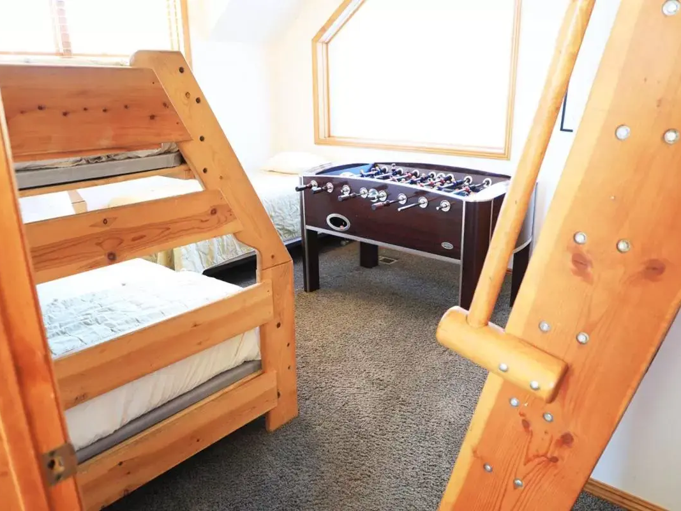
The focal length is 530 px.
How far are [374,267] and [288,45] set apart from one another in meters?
2.19

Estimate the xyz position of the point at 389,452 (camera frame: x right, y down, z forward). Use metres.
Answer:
(0.18, 0.72, 1.94)

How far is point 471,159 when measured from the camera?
3.74 meters

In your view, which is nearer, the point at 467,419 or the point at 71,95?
the point at 71,95

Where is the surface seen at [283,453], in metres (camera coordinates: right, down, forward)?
(-0.21, 0.73, 1.94)

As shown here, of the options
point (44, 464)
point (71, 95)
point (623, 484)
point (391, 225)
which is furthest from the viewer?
point (391, 225)

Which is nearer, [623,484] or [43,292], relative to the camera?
[623,484]

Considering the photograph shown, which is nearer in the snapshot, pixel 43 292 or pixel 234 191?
pixel 234 191

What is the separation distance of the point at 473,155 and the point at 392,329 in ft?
4.97

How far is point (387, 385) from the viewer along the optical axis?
2366 millimetres

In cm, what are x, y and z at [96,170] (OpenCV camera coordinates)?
(-67, -23, 145)

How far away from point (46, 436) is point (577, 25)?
802 mm

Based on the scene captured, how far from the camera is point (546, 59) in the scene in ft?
10.6

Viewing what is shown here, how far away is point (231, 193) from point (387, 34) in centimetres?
287

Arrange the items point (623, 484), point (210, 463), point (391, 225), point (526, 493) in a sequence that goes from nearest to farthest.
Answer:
point (526, 493) → point (623, 484) → point (210, 463) → point (391, 225)

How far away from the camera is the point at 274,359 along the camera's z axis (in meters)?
2.00

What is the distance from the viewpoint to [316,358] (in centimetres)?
261

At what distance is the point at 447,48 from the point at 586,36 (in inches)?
44.4

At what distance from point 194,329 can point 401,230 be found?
1480 millimetres

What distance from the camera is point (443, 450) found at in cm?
194

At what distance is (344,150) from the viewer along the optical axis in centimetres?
446

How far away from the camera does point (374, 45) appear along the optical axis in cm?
417

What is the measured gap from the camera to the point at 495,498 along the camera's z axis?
88 cm
